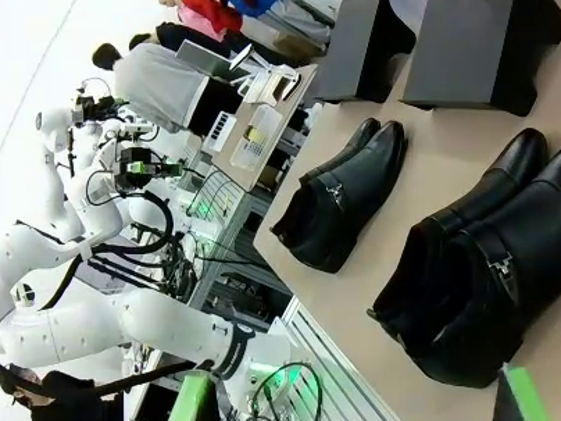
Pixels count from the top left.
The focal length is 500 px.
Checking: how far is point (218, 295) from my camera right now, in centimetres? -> Approximately 275.1 centimetres.
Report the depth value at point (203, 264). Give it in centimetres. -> Looks like 215.9 centimetres.
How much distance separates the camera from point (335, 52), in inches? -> Its depth is about 40.9 inches.
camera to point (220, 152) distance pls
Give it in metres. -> I'd estimate 3.041 metres.
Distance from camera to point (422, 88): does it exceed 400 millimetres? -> Yes.
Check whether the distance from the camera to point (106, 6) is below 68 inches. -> No.
